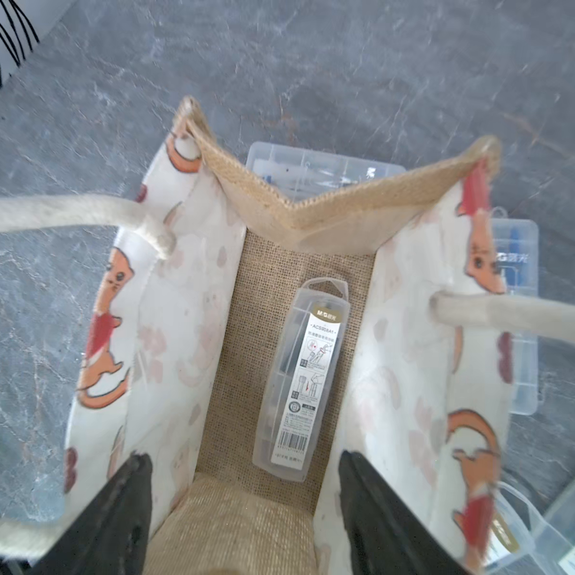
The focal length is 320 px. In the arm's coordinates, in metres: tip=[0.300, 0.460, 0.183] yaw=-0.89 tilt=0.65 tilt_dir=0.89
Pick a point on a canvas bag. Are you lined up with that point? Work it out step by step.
Canvas bag: pixel (292, 213)
Going straight down, the gripper lands at: (278, 398)
Offset right in the image ≈ 0.014 m
Offset up in the image ≈ 0.083 m
Image right, in the arm's axes = (cos(yaw), sin(yaw)) = (cos(-0.89), sin(-0.89)) = (0.629, -0.777)
Image up, in the arm's axes = (-sin(yaw), cos(yaw)) = (0.777, 0.629)
Move = offset right × image right + offset up × image up = 0.014 × (0.629, -0.777) + 0.083 × (0.777, 0.629) = (0.073, 0.041) m
Goal = tip + move = (0.300, 0.460) + (0.073, 0.041) = (0.373, 0.501) m
Length of the move = √(0.073² + 0.041²) = 0.084 m
Lined up (within 0.02 m)? 0.084 ≥ 0.02, so no
